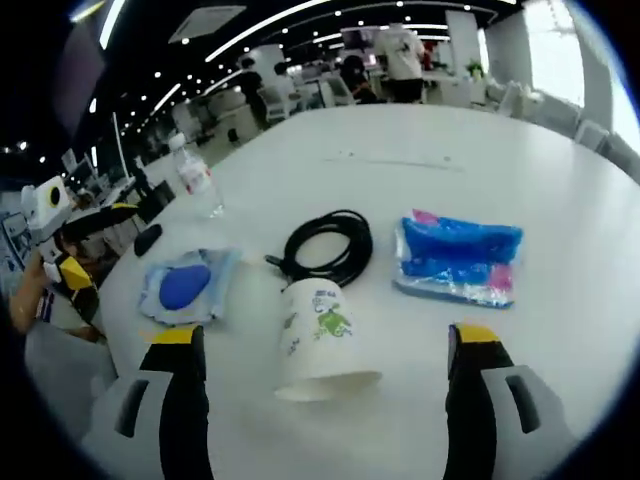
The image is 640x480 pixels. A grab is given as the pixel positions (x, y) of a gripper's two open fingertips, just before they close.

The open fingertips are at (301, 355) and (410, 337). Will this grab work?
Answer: No

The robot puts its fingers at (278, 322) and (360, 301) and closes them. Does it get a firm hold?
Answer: Yes

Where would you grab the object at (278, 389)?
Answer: [[273, 348], [371, 321]]

